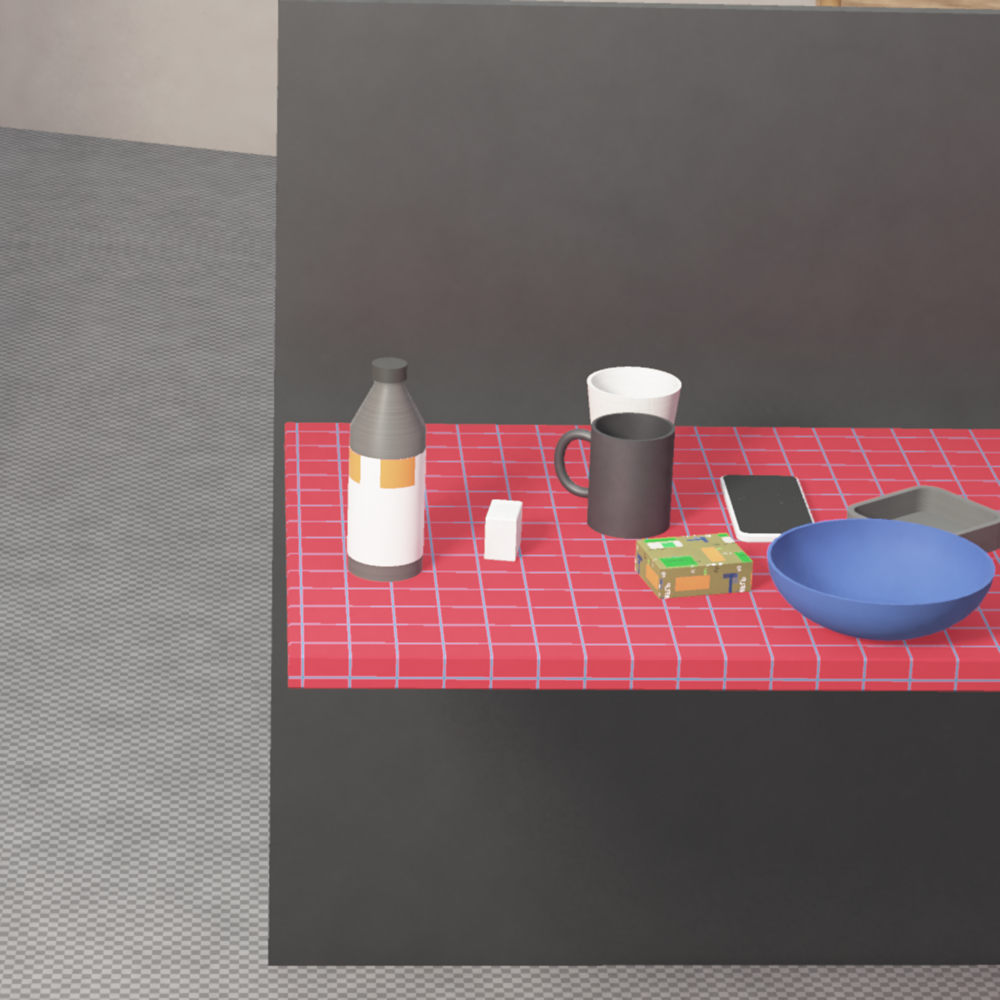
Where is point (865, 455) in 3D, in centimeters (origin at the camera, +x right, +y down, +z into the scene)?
(34.8, -4.2, 329.2)

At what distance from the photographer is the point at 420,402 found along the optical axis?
3.453 m

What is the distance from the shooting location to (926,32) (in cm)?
334.7

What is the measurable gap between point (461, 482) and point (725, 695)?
20.97 inches

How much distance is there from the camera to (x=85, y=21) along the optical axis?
6628 millimetres

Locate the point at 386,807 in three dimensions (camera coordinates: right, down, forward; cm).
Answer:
(-11.9, 32.2, 361.5)

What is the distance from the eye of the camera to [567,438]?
10.163 feet

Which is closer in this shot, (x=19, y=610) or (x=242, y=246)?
(x=19, y=610)

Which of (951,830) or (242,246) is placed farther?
(242,246)

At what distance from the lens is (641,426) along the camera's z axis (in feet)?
10.200

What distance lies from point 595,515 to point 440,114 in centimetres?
49.0

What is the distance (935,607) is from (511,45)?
0.806 meters

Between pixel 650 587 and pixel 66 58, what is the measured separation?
393.5 cm

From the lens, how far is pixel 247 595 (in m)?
4.611

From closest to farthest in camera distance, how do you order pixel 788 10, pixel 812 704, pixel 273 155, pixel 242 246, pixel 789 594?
1. pixel 789 594
2. pixel 788 10
3. pixel 812 704
4. pixel 242 246
5. pixel 273 155

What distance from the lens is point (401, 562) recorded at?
2958 millimetres

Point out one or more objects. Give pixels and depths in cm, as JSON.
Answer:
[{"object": "box", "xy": [693, 566], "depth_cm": 294.3}, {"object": "mug", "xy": [624, 473], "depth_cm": 305.1}]

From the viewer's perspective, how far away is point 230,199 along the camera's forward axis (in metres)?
6.339
